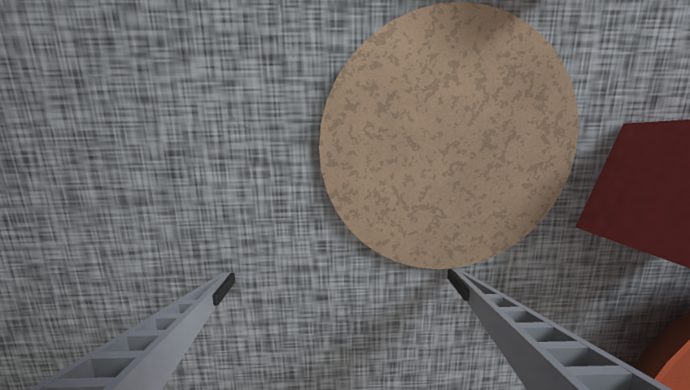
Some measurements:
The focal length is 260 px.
| direct distance the coaster at [448, 135]–the point at [404, 187] | 25 mm |
| direct distance the point at [615, 321]–the point at [332, 17] | 182 mm |
| direct distance the point at [220, 227]–the point at [208, 71] | 59 mm |
| direct distance the point at [39, 8]–the point at [443, 48] | 139 mm |
| estimated depth of the point at [443, 48] | 92 mm |
| the coaster at [448, 135] depth from viewpoint | 98 mm |
| estimated depth of the point at [39, 8] | 88 mm |
